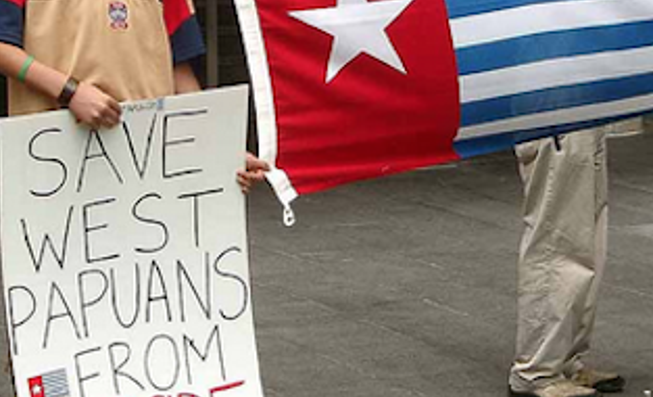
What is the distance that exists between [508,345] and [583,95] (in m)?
1.71

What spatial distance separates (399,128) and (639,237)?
4.00 metres

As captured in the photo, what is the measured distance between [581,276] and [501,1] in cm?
104

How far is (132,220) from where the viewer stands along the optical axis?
609cm

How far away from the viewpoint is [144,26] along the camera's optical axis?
5961 millimetres

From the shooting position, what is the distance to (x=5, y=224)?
19.2ft

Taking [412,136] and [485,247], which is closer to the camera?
[412,136]

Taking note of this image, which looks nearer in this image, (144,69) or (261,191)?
(144,69)

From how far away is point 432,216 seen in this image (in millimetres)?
10917

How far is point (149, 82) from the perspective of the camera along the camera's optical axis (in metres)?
6.02

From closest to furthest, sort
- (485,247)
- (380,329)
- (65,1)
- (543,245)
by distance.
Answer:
(65,1) < (543,245) < (380,329) < (485,247)

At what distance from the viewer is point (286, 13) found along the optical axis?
629 centimetres

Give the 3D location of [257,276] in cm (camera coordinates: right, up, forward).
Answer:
(-30, -34, 948)

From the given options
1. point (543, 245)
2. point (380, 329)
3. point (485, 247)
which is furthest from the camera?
point (485, 247)

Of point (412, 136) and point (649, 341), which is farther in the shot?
point (649, 341)

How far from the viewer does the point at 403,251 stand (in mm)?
10023

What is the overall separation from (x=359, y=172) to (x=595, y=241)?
1.05 meters

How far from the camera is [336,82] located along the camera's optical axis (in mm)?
6352

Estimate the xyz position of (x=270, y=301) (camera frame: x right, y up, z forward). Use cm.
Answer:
(-23, -43, 896)

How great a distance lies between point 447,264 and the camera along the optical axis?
970 cm

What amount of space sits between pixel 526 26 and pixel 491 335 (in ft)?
6.65

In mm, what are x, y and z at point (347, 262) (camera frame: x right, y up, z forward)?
(94, -287, 9788)

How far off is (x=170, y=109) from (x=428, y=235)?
177 inches
